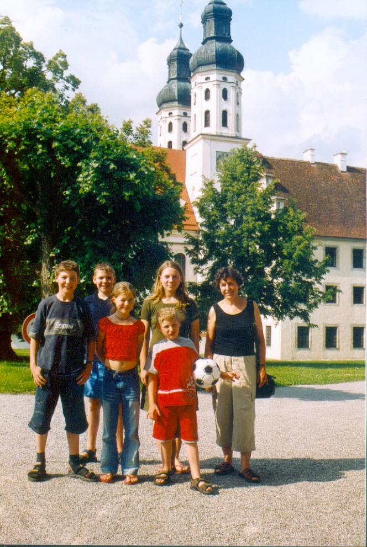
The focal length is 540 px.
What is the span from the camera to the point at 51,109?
8.96 metres

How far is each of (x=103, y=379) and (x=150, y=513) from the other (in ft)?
3.89

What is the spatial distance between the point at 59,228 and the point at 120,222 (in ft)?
7.93

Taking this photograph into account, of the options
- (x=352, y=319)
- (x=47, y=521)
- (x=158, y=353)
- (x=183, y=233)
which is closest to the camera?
(x=47, y=521)

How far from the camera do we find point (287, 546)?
324cm

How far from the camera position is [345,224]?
693cm

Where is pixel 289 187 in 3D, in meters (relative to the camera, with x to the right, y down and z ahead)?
(1.85, -1.50, 9.47)

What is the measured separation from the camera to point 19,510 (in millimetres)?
3701

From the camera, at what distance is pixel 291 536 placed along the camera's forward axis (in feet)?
10.9

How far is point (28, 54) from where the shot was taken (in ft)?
19.4

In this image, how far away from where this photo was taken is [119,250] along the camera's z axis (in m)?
9.54

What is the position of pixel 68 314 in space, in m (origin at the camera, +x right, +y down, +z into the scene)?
(-0.92, 0.33, 4.36)

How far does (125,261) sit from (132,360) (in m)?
5.64

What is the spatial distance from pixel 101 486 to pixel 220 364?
4.44 feet

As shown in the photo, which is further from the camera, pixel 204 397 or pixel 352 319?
pixel 204 397

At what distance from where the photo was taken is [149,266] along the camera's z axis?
11.0 m

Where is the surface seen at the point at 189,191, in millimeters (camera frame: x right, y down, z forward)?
(133, -1889, 12461)

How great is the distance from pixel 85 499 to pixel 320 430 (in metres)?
3.60

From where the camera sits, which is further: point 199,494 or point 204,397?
point 204,397

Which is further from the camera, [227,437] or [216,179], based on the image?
[216,179]

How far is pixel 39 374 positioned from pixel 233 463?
197 cm

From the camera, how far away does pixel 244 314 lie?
4.58 metres

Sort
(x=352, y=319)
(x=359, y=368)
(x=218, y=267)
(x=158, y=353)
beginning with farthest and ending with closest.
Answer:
(x=218, y=267), (x=359, y=368), (x=352, y=319), (x=158, y=353)
